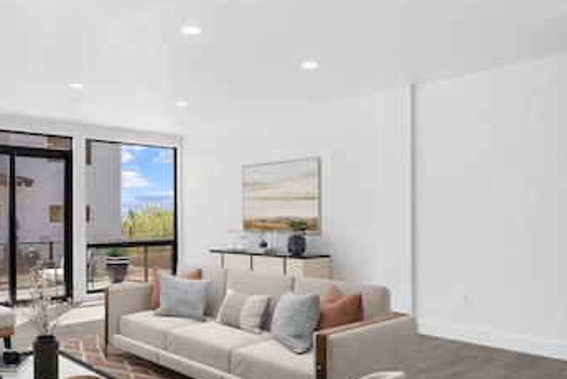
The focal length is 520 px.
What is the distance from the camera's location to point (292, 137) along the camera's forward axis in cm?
702

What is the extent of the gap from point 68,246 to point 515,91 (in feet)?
18.9

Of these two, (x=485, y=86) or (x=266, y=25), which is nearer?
(x=266, y=25)

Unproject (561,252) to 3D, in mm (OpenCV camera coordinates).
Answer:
(2322, 551, 4689)

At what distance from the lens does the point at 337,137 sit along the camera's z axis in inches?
256

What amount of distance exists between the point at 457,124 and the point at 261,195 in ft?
9.23

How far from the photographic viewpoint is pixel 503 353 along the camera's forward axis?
481cm

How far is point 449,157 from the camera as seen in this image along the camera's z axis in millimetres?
5471

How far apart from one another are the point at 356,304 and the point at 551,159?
8.44 ft

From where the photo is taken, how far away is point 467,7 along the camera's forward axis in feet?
11.9

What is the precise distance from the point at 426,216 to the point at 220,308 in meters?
2.56

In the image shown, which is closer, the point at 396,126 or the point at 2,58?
the point at 2,58

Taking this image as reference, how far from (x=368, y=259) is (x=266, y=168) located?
6.54 ft

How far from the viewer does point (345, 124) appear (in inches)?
252

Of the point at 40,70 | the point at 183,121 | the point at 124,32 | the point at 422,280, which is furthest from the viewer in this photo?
the point at 183,121

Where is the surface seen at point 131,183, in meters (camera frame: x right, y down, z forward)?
(-2.40, -0.09, 8.02)

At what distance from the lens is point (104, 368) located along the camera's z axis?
399cm

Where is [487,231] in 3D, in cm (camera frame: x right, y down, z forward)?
(189, 41, 516)

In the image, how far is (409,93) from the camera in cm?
572

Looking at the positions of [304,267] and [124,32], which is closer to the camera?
[124,32]

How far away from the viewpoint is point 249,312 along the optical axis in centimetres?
375

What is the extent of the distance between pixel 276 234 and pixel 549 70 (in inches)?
143

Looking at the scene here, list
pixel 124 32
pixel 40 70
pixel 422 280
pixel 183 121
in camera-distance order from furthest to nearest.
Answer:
pixel 183 121 → pixel 422 280 → pixel 40 70 → pixel 124 32
